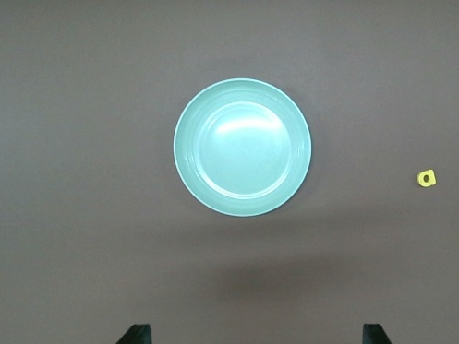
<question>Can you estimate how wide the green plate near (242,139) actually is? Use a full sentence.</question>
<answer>The estimated width of the green plate near (242,139) is 19.6 centimetres.</answer>
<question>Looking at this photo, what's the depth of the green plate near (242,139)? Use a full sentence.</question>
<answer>The camera is separated from the green plate near (242,139) by 53.2 centimetres.</answer>
